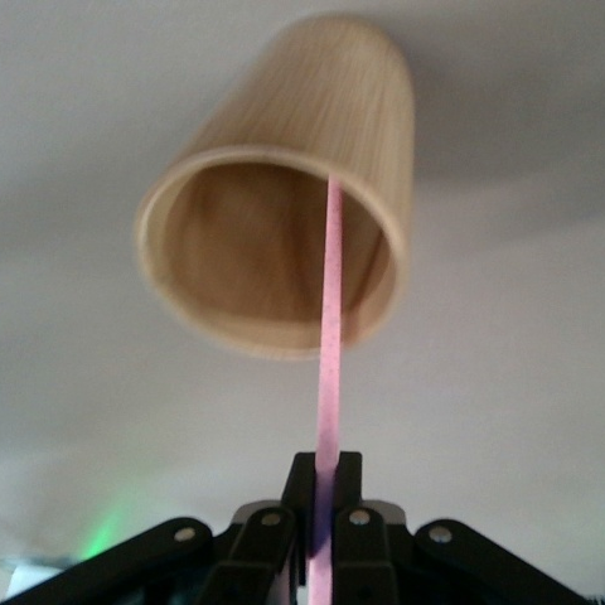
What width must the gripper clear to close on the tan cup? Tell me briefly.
I'd say 80 millimetres.
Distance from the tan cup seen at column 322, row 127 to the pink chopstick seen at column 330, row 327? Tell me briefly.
About 63 millimetres.
